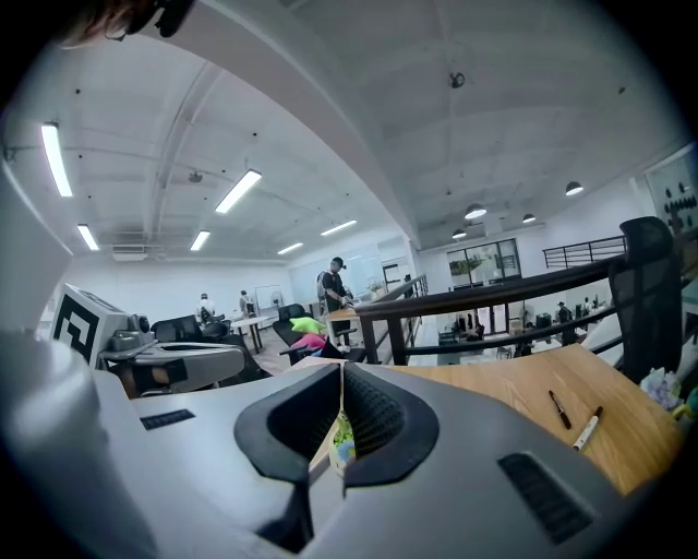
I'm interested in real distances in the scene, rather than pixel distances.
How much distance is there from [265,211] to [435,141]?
4.531 meters

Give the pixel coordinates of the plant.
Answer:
(344,436)

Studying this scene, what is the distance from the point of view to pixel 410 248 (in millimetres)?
4969

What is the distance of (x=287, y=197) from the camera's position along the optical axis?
3890 mm

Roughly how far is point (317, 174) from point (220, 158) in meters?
1.993

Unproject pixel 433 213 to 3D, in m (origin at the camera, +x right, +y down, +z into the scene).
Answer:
(3.291, -2.539, 5.506)

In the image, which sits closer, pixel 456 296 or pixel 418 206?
pixel 456 296

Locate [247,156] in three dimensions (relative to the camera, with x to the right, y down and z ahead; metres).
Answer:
(-1.747, -2.208, 2.254)

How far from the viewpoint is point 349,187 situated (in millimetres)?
4008

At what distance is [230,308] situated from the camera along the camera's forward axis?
16.260ft

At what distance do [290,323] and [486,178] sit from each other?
5970 mm

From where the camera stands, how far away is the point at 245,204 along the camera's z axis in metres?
3.689

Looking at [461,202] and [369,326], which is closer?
[369,326]

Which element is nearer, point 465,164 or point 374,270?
point 465,164

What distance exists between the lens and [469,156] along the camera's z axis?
2713mm

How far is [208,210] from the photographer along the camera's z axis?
10.825 feet

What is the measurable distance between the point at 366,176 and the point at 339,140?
57.2 cm

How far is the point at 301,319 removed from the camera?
1683 millimetres
